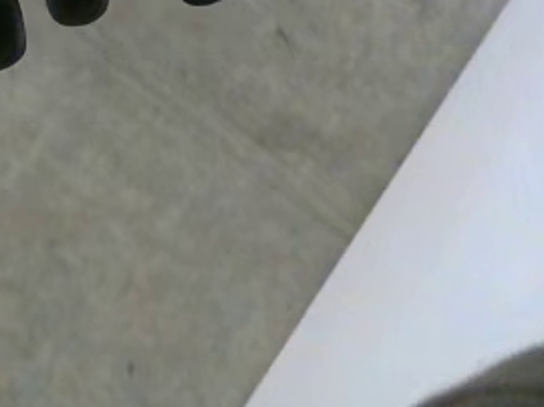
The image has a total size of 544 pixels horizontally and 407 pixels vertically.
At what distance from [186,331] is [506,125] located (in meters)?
0.298

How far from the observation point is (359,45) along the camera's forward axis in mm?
722

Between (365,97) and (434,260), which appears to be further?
(365,97)

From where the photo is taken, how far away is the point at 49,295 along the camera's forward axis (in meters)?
0.627

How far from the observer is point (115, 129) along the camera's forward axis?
65.2 centimetres

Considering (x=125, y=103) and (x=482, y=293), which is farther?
(x=125, y=103)

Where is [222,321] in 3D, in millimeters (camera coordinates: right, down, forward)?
(-42, 101, 669)

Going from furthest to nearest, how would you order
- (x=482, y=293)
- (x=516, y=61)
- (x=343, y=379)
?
(x=516, y=61) > (x=343, y=379) > (x=482, y=293)

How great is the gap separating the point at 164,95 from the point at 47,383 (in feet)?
0.841

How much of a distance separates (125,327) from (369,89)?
30.0cm

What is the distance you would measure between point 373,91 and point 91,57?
24.8 centimetres

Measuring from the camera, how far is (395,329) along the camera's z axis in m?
0.510

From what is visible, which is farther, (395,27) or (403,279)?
(395,27)

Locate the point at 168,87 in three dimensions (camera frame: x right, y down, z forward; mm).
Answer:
(-87, -95, 668)

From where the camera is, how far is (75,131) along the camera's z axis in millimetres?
642

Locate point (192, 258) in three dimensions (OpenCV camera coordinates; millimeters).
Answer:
(-68, 47, 664)

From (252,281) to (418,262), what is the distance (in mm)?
176

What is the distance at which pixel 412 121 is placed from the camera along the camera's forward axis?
732 mm

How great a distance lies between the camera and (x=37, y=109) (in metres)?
0.634

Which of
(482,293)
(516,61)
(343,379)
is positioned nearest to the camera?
(482,293)

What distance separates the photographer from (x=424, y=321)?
0.485 meters

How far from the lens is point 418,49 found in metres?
0.739

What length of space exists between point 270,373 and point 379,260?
0.137 metres
